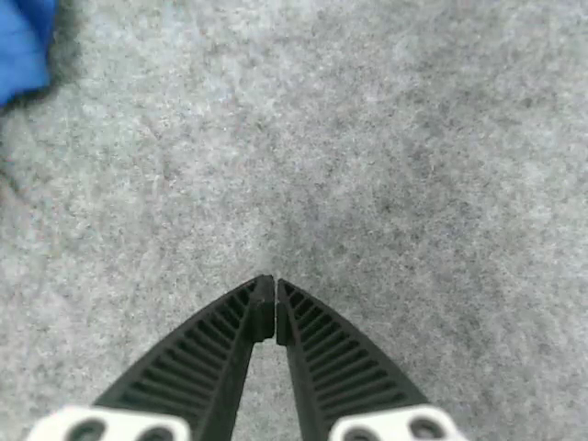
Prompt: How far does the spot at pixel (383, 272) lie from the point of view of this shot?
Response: 0.195 meters.

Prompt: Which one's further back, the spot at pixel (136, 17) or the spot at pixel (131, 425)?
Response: The spot at pixel (136, 17).

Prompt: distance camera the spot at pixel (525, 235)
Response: 0.188 meters.

